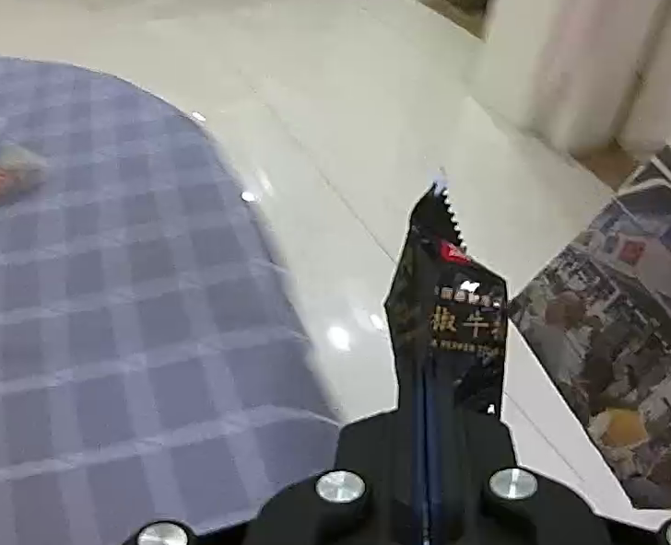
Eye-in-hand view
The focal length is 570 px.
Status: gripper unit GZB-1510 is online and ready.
How far away from the viewer does pixel x=55, y=512 sit in inches? Answer: 6.1 in
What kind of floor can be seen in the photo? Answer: Shiny, pale tiles
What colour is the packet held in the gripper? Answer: The packet is mostly black.
What's the as-the-crow-flies distance from the black snack wrapper @ x=447, y=313 to pixel x=406, y=101 in inches? Answer: 70.0 in
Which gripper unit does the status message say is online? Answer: GZB-1510
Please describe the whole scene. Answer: A black gripper holds up a small packet with printed writing on it above a glossy floor. To the left is a checked surface with a rounded edge, and to the right is something covered in a busy printed picture.
what is distance of the black snack wrapper @ x=447, y=313 to the camera
I need it in inches. Answer: 4.8 in
I need the depth offset of pixel x=379, y=55 relative to pixel x=332, y=307, please. I need it in inches. Answer: 35.7 in
